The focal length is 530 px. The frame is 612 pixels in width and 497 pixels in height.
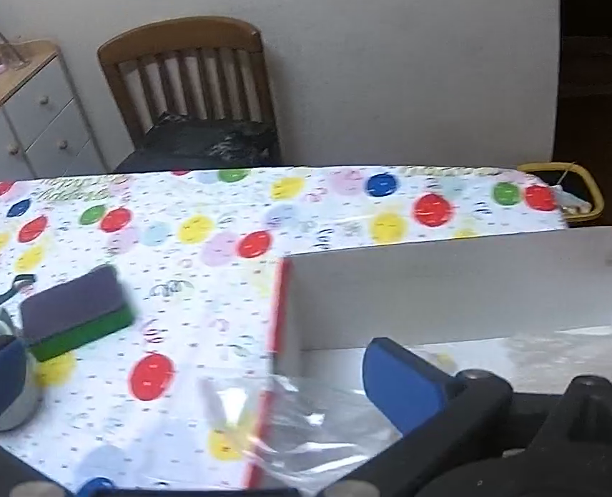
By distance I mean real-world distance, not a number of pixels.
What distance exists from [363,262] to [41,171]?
107.7cm

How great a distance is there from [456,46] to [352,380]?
3.396ft

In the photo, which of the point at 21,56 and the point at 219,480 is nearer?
the point at 219,480

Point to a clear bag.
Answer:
(315,425)

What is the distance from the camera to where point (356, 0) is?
114.8 centimetres

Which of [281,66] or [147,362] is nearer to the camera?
[147,362]

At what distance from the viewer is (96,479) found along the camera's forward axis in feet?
1.218

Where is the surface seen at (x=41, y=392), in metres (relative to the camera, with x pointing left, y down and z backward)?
(0.242, 0.140, -0.445)

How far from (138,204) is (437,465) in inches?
24.97

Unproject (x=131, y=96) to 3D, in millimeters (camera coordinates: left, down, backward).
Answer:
(459, -409, -1336)

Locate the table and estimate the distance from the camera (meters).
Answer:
[351, 224], 0.570 meters

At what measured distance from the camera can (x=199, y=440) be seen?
0.397m

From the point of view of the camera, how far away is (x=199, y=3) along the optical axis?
117.7cm

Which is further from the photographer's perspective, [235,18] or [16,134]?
[235,18]

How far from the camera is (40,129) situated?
1.183m

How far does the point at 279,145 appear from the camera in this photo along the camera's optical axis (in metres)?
1.320

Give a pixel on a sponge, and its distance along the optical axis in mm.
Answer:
(76,312), 480 mm

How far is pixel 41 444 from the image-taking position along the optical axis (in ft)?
1.312

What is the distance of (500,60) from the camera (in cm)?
121.2

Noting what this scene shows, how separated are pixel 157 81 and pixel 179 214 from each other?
82.7cm
